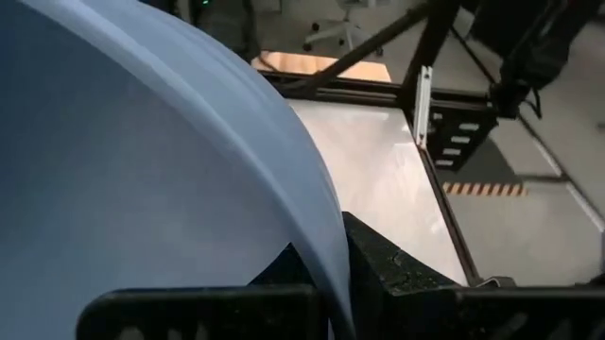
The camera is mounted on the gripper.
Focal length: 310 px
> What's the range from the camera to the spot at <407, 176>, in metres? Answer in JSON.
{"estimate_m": 0.559}
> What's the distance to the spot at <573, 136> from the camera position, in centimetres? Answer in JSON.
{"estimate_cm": 223.1}
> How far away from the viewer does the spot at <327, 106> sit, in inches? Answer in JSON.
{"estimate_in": 26.5}
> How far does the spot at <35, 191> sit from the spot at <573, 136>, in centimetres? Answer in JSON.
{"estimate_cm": 297.7}
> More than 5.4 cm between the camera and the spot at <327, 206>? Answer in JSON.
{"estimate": true}
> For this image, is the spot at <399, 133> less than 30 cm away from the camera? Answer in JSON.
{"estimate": false}
